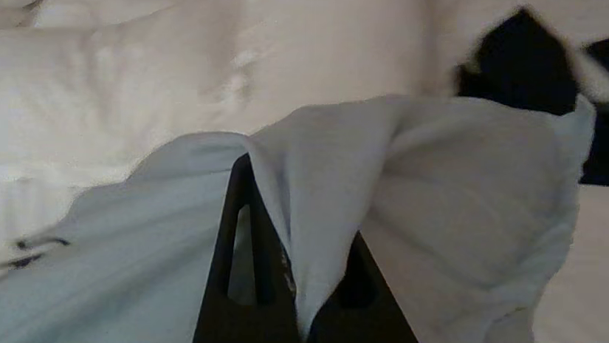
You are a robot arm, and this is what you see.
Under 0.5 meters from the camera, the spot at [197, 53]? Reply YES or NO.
NO
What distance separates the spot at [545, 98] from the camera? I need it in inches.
31.5 inches
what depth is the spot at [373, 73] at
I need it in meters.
0.744 meters
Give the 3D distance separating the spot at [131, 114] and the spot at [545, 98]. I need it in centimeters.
66.9 centimeters
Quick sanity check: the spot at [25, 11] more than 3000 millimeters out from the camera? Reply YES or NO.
NO
